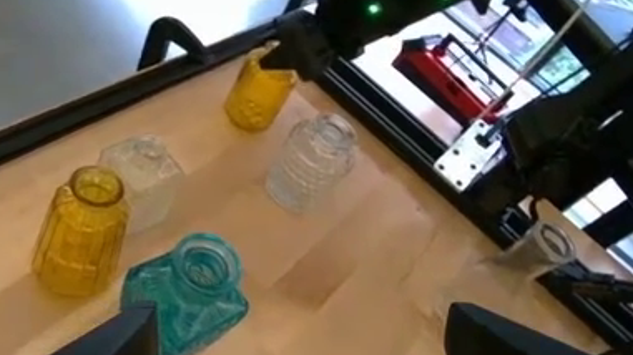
Prompt: How big is the gap between the gripper tips and the squarish teal-blue vase? A rough figure will do. Reply in plain English.
Response: Distance from the fingertips to the squarish teal-blue vase: 10 inches.

